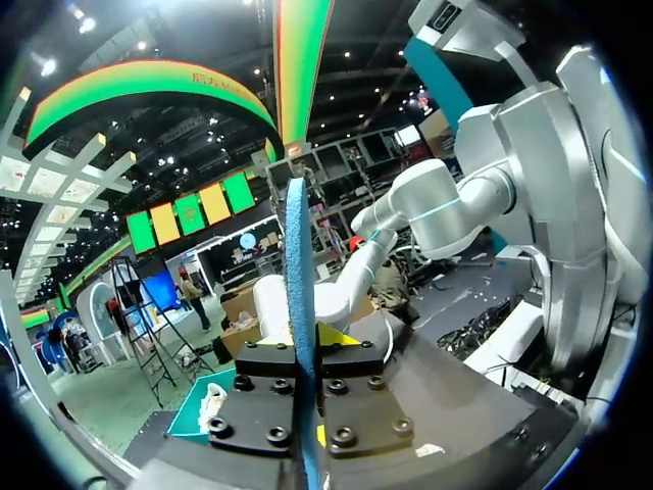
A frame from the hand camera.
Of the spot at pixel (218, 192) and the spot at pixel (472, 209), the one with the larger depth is the spot at pixel (218, 192).
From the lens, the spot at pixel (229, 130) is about 4.98 m away.
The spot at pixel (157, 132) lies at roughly 3.61 m from the camera.
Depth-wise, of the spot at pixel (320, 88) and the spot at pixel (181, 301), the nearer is the spot at pixel (320, 88).
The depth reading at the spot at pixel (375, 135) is 2.41 m.
